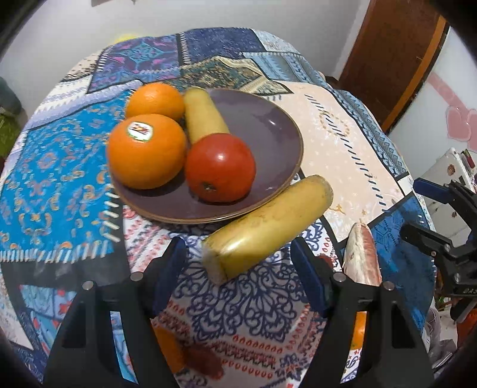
1. Cropping steadily from the left border, which object starts losing pixels first: the banana at [232, 249] or the orange at [146, 148]?
The orange.
2. From the camera's view, which way should the orange at [146, 148] not be slid if it is meant to get closer to the banana at [232, 249] sideways: right or left?
Left.
3. If you swept your eyes up from the bottom edge of the picture, which of the orange at [146, 148] or the banana at [232, 249] would you come to first?
The banana.
